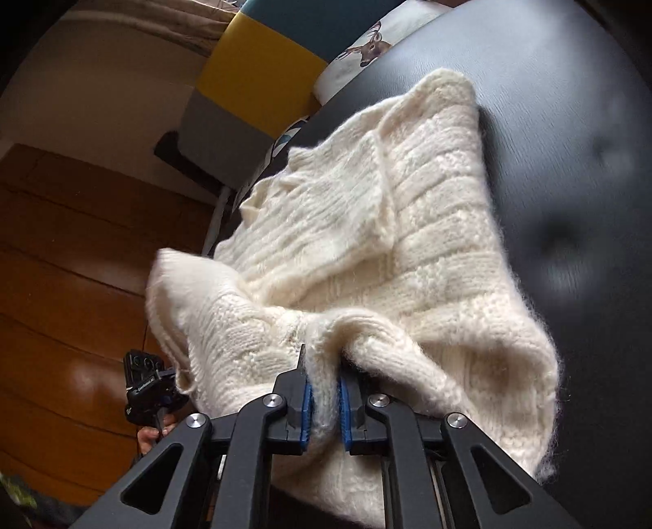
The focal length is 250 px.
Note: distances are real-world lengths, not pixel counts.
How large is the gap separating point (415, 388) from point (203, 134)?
1.258 metres

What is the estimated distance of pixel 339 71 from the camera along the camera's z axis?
49.8 cm

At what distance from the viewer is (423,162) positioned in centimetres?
13.5

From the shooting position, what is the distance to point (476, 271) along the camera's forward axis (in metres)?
0.102

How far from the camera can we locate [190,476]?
0.046 m

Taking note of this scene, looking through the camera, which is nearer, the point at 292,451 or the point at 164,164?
the point at 292,451

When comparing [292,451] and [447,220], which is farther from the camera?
[447,220]

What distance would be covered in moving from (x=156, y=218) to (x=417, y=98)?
5.272 feet

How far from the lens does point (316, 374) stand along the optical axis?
10.2cm

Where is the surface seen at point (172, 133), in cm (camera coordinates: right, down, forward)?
(-80.0, -80.1, 97.4)

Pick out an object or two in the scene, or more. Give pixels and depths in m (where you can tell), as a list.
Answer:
- black padded seat [571,171]
- cream chunky-knit sweater [428,228]: 0.124 m

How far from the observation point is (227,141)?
94.6cm

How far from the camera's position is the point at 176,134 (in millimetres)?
982

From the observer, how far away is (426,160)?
134mm

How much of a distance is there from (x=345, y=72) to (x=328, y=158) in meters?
0.523

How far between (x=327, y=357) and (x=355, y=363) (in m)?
0.012

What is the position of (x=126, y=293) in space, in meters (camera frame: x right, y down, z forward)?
(-1.043, 0.047, 1.031)

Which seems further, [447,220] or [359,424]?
[447,220]
